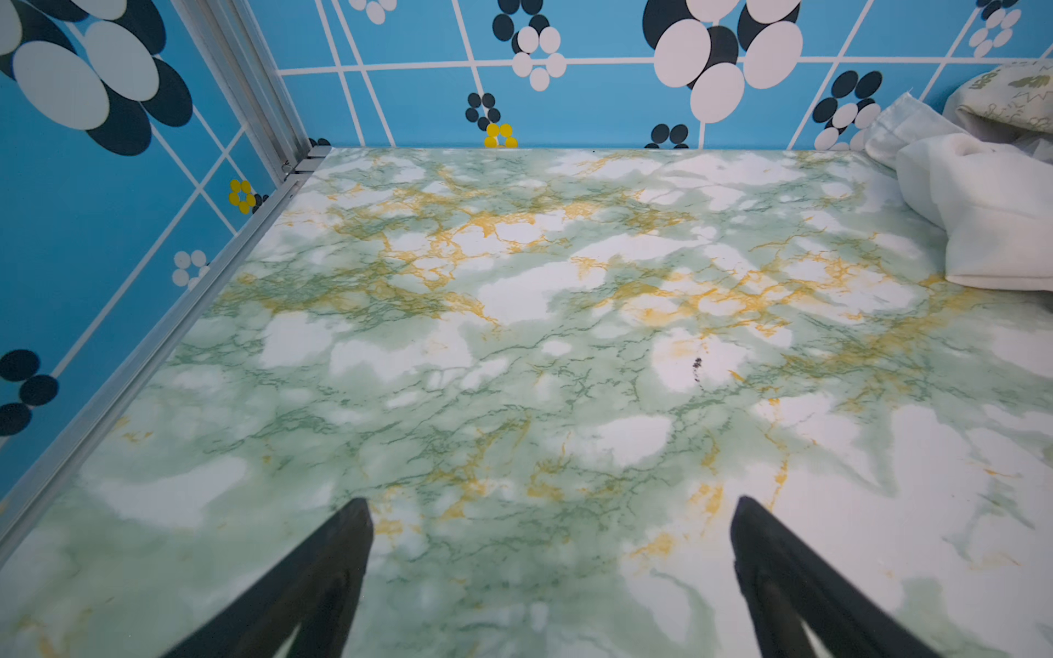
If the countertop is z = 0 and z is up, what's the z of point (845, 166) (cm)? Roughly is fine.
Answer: 0
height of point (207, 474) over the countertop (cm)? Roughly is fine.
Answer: 0
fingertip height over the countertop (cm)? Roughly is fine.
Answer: 8
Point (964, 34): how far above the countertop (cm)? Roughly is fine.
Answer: 9
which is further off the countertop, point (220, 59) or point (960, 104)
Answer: point (220, 59)
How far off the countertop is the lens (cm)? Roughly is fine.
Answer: 19
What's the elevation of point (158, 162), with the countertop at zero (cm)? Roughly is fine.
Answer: 4
